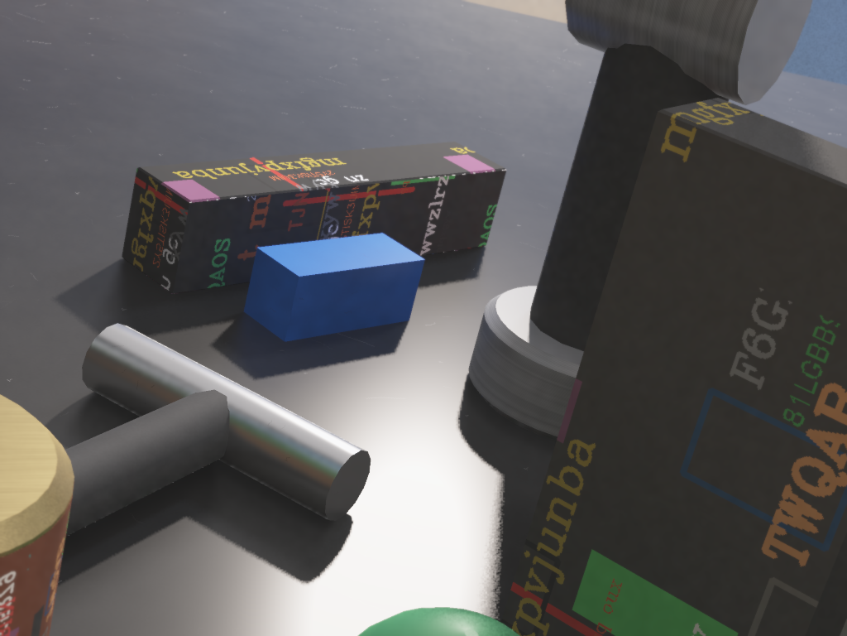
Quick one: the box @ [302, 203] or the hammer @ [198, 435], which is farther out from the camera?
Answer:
the box
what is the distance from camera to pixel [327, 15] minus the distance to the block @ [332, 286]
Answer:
roughly 0.532 m
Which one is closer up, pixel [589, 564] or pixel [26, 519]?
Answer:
pixel [26, 519]
